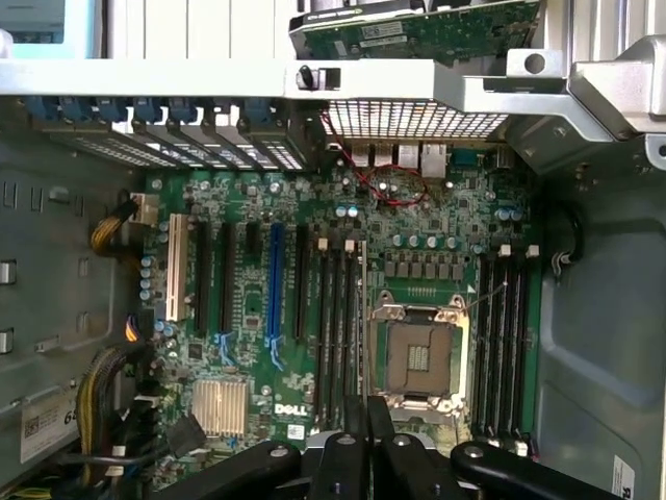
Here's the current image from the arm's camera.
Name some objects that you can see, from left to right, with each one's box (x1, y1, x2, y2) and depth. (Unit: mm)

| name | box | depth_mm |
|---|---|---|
| metal computer case | [0, 38, 666, 498] | 232 |
| black cable bundle | [76, 342, 145, 485] | 262 |
| black cable bundle | [91, 199, 139, 269] | 273 |
| green motherboard | [142, 148, 540, 489] | 325 |
| silver heatsink | [191, 380, 248, 436] | 331 |
| green motherboard | [291, 0, 540, 66] | 273 |
| black cable bundle | [558, 202, 585, 264] | 267 |

